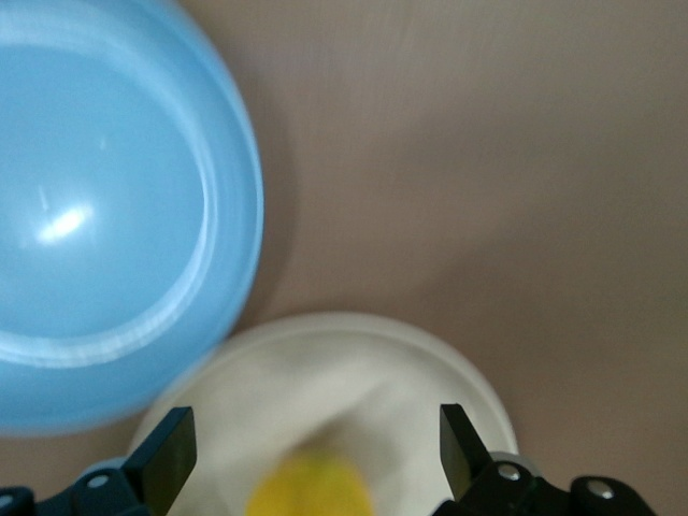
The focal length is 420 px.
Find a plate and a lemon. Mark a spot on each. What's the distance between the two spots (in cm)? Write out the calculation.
Plate: pixel (354, 360), depth: about 20.9 cm
Lemon: pixel (313, 490), depth: about 20.2 cm
Offset in the image plane: about 6.6 cm
Depth offset = 20.9 - 20.2 = 0.7 cm
Total distance = sqrt(offset in the image plane^2 + depth offset^2) = sqrt(6.6^2 + 0.7^2) = 6.6 cm
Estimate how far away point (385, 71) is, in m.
0.19
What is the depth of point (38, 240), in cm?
19.0
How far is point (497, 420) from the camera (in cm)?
21.6
